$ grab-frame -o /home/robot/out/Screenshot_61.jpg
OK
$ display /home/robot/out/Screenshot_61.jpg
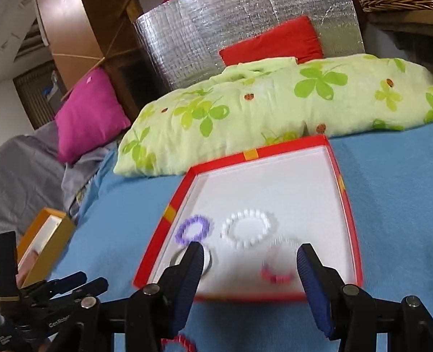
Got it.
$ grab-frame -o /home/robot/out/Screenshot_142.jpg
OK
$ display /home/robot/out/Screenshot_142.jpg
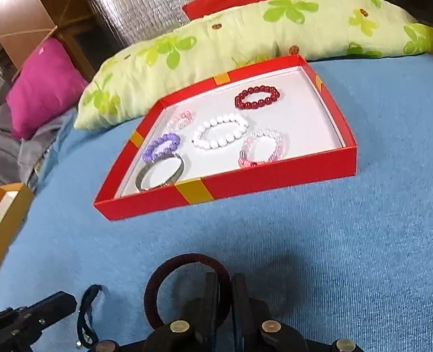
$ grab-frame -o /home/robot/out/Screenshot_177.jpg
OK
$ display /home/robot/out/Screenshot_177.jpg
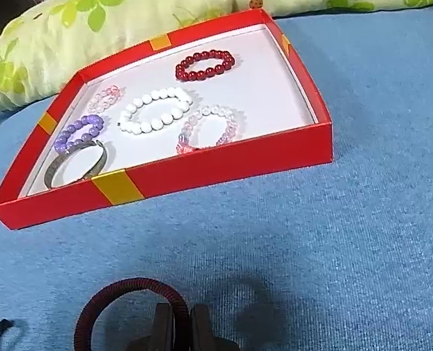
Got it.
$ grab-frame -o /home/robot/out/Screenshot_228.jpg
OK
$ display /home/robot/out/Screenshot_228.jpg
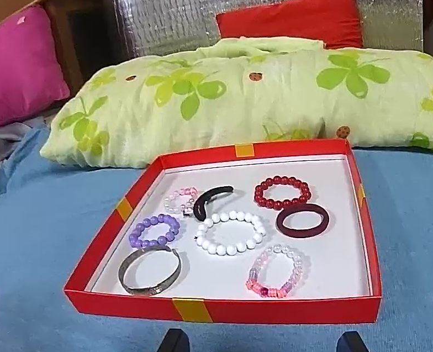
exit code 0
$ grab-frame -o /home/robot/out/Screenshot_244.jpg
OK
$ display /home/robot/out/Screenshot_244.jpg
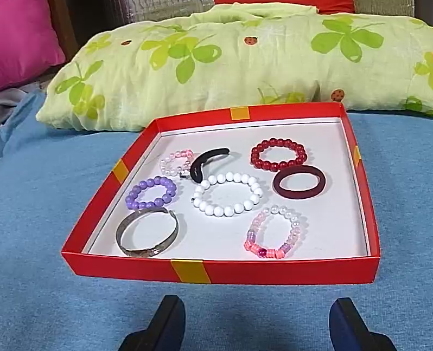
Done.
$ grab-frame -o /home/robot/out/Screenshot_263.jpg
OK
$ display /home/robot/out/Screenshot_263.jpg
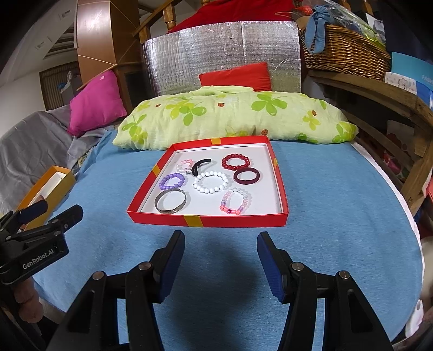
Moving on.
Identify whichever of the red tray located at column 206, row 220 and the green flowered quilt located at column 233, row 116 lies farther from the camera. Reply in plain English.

The green flowered quilt is the more distant one.

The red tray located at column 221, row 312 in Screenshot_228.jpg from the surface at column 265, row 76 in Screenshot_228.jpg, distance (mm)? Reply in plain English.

Just about 347 mm.

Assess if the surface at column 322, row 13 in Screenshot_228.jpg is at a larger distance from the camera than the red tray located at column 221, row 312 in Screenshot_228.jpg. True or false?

True.

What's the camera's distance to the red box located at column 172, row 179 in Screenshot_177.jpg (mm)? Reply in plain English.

Its depth is about 199 mm.

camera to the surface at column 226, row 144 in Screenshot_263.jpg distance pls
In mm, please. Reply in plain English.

Looks like 439 mm.

